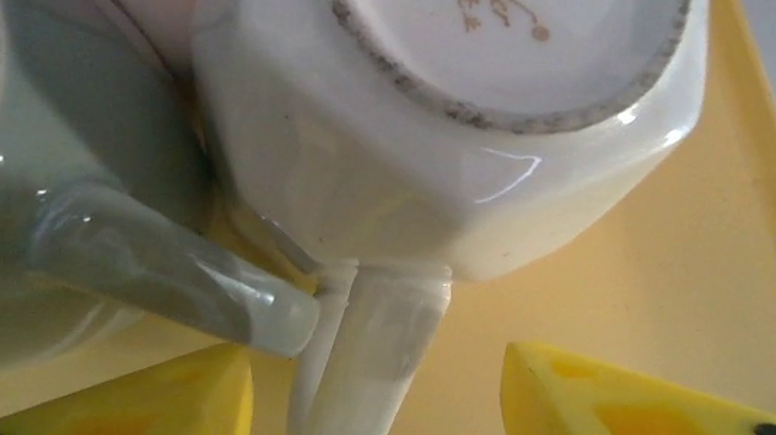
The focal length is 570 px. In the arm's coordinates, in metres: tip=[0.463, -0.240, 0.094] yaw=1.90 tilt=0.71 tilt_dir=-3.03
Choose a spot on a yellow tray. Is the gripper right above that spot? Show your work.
Yellow tray: pixel (759, 248)
Spot straight below the gripper: (377, 372)
Error right in the picture ≈ 0.142 m
Error up in the picture ≈ 0.026 m
Picture right, in the arm's axes = (cos(yaw), sin(yaw)) = (cos(1.90), sin(1.90)) = (-0.323, 0.946)
Picture up, in the arm's axes = (-sin(yaw), cos(yaw)) = (-0.946, -0.323)
Move = error right × picture right + error up × picture up = 0.142 × (-0.323, 0.946) + 0.026 × (-0.946, -0.323) = (-0.070, 0.126) m
Target = tip + move = (0.463, -0.240) + (-0.070, 0.126) = (0.393, -0.114) m
Length of the move = √((-0.070)² + 0.126²) = 0.144 m
Lined up (within 0.02 m)? 0.144 ≥ 0.02, so no
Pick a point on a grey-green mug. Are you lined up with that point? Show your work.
Grey-green mug: pixel (34, 190)
Spot straight below the gripper: (377, 372)
Error right in the picture ≈ -0.045 m
Error up in the picture ≈ 0.024 m
Picture right, in the arm's axes = (cos(yaw), sin(yaw)) = (cos(1.90), sin(1.90)) = (-0.323, 0.946)
Picture up, in the arm's axes = (-sin(yaw), cos(yaw)) = (-0.946, -0.323)
Move = error right × picture right + error up × picture up = -0.045 × (-0.323, 0.946) + 0.024 × (-0.946, -0.323) = (-0.008, -0.050) m
Target = tip + move = (0.463, -0.240) + (-0.008, -0.050) = (0.455, -0.290) m
Length of the move = √((-0.008)² + (-0.050)²) = 0.051 m
Lined up (within 0.02 m)? 0.051 ≥ 0.02, so no
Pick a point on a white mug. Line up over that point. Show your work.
White mug: pixel (483, 31)
Spot straight below the gripper: (377, 372)
Error right in the picture ≈ 0.005 m
Error up in the picture ≈ 0.039 m
Picture right, in the arm's axes = (cos(yaw), sin(yaw)) = (cos(1.90), sin(1.90)) = (-0.323, 0.946)
Picture up, in the arm's axes = (-sin(yaw), cos(yaw)) = (-0.946, -0.323)
Move = error right × picture right + error up × picture up = 0.005 × (-0.323, 0.946) + 0.039 × (-0.946, -0.323) = (-0.039, -0.008) m
Target = tip + move = (0.463, -0.240) + (-0.039, -0.008) = (0.424, -0.248) m
Length of the move = √((-0.039)² + (-0.008)²) = 0.040 m
Lined up already (within 0.02 m)? 0.040 ≥ 0.02, so no
